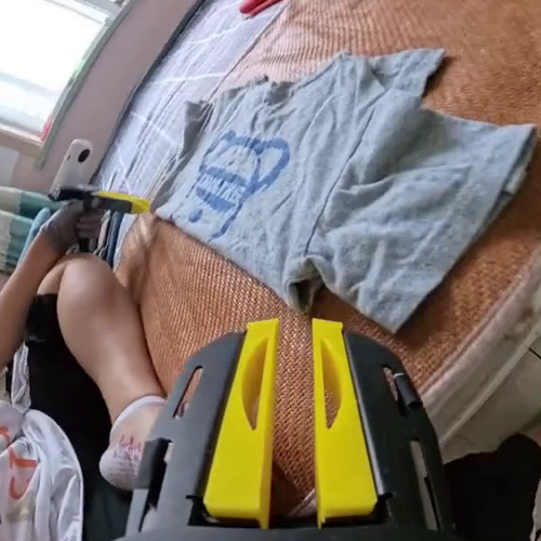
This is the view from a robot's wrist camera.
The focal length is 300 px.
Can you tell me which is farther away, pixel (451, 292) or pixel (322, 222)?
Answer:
pixel (322, 222)
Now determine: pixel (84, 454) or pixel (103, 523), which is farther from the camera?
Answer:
pixel (84, 454)
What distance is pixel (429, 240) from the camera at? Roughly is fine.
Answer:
20 centimetres
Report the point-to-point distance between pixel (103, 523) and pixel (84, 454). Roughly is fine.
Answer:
13 centimetres
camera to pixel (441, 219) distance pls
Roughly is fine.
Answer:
19 centimetres
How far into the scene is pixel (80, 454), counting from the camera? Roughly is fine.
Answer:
38 centimetres
